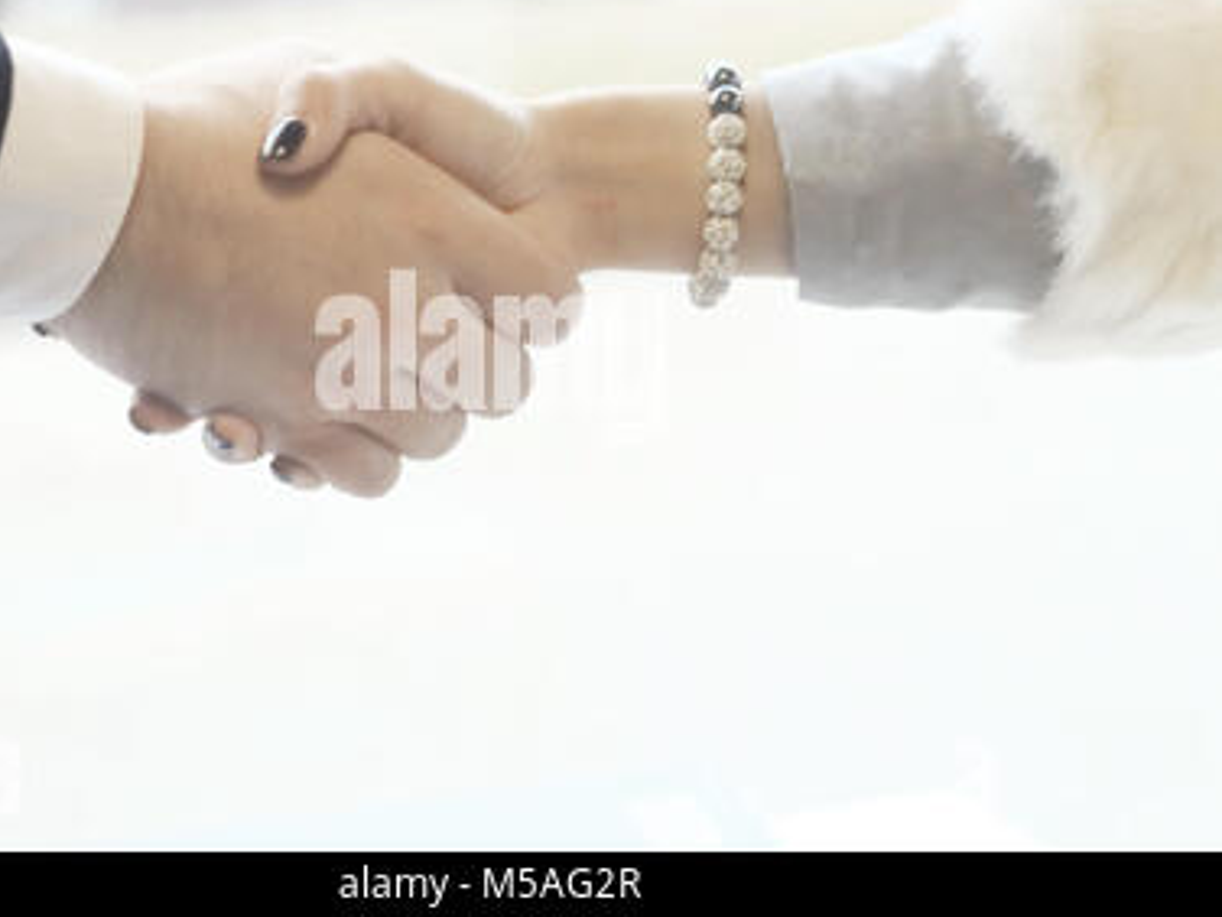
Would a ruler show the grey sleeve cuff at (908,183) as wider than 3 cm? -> yes
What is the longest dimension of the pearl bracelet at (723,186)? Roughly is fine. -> around 7 cm
